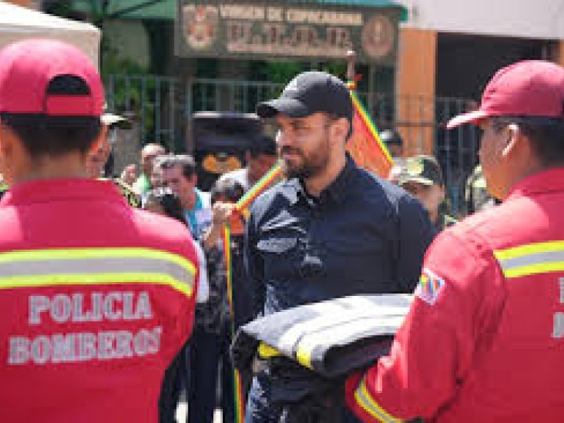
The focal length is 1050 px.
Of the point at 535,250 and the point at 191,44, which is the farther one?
the point at 191,44

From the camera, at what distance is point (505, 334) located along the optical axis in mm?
2502

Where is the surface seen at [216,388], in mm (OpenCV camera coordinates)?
(-423, 1143, 6814)

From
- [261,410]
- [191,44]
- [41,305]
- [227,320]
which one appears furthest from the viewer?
[191,44]

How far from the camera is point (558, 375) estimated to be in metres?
2.57

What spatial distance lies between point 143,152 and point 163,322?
684 centimetres

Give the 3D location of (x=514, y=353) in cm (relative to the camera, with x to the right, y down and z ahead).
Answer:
(55, 34, 252)

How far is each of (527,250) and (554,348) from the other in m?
0.25

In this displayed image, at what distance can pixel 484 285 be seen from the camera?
248 cm

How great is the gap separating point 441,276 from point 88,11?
12.0 metres

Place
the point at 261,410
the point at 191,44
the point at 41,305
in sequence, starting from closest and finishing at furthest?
1. the point at 41,305
2. the point at 261,410
3. the point at 191,44

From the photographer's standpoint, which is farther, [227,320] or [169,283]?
[227,320]

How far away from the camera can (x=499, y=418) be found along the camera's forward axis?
254cm

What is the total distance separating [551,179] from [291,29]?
991 cm

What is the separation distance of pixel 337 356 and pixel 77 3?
11.7m

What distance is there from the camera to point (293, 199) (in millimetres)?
4067

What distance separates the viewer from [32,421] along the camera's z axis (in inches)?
91.1

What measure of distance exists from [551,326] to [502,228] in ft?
0.87

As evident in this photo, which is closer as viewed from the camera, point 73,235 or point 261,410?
point 73,235

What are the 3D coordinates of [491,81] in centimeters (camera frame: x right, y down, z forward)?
(56, -35, 282)

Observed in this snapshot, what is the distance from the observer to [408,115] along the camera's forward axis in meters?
14.4

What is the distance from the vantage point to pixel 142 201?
629 centimetres

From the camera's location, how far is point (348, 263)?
12.5ft
